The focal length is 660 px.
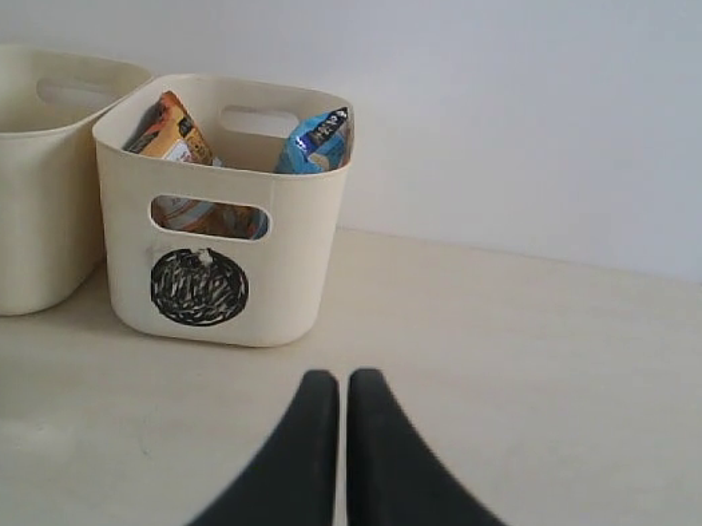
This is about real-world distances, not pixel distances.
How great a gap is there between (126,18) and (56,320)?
30.3 centimetres

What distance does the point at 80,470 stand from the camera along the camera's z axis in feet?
1.214

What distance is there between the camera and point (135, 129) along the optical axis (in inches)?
20.42

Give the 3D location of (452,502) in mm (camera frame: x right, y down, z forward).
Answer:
(12, 27, 77)

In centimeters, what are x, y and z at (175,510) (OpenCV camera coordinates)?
(-9.2, 13.0, 35.5)

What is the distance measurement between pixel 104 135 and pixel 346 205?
0.290 metres

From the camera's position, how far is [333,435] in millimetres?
94

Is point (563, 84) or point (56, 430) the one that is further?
point (563, 84)

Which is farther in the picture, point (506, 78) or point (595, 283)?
point (595, 283)

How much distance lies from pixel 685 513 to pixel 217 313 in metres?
0.322

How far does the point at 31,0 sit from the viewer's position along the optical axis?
0.619 metres

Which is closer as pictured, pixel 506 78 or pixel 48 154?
pixel 48 154

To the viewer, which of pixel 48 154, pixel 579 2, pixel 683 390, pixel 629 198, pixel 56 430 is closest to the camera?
pixel 56 430

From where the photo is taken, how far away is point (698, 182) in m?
0.649

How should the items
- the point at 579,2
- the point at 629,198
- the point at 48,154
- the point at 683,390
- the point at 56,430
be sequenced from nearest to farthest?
the point at 56,430
the point at 48,154
the point at 683,390
the point at 579,2
the point at 629,198

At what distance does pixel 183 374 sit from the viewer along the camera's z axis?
454 millimetres

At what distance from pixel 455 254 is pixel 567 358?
182mm

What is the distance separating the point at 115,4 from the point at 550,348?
50.0 cm

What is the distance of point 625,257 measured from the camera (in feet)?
2.278

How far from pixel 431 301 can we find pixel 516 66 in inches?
9.20

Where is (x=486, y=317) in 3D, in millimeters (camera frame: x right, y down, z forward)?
(117, 48, 576)

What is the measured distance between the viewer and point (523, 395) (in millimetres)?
483

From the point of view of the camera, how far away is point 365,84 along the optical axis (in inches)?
24.80
